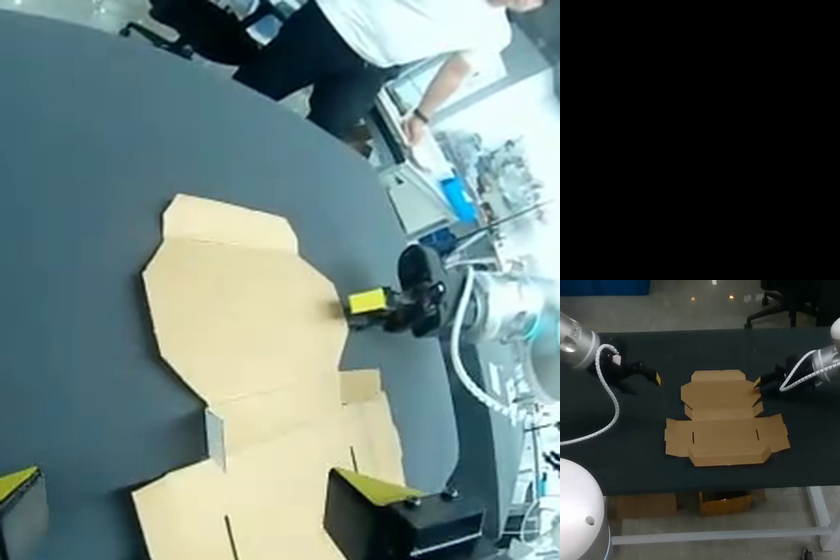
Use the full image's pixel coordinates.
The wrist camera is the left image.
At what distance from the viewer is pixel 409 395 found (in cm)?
57.7

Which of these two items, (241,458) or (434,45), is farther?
(434,45)

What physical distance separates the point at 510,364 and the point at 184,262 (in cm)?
198.3

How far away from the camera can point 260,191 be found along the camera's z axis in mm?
451

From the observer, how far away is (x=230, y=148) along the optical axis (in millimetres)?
444

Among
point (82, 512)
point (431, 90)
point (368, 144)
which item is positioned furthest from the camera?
point (368, 144)

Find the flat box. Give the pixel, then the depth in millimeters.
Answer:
(243,318), 341 millimeters

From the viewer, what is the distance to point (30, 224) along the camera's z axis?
0.22 metres

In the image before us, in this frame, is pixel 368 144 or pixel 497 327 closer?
pixel 497 327

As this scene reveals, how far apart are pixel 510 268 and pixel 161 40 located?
13.438 ft

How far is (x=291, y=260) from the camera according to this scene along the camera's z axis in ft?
1.44

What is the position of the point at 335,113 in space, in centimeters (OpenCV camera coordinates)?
(22.2, -59.8, 132.2)

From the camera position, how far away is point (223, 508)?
253 millimetres

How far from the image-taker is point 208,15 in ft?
4.69

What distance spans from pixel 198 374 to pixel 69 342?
9.8cm

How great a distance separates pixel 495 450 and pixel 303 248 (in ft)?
3.50

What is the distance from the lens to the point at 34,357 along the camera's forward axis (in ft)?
0.64

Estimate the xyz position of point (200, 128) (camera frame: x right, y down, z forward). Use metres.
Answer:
(-0.081, -0.175, 0.418)
